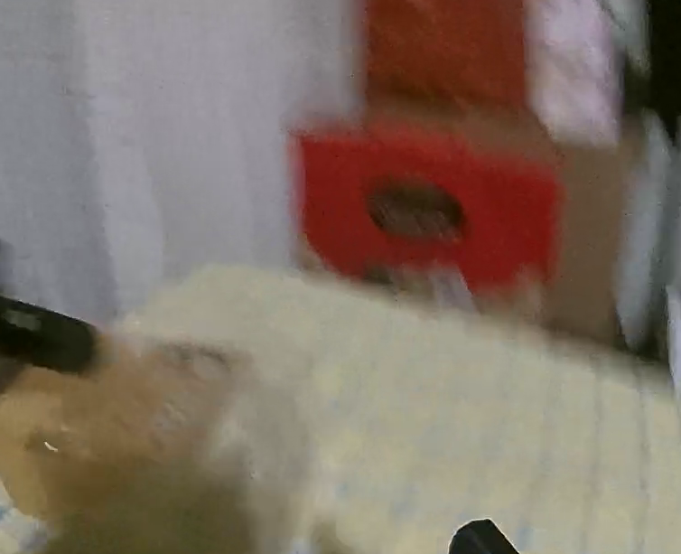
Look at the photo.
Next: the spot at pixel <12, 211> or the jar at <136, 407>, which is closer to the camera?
jar at <136, 407>
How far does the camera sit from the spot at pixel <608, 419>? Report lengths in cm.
29.4
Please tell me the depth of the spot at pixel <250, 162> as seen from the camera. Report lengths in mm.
509
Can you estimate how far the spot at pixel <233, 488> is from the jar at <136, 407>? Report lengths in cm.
6.7
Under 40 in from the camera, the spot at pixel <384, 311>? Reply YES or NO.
YES.
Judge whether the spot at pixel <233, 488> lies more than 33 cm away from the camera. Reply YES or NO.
NO.
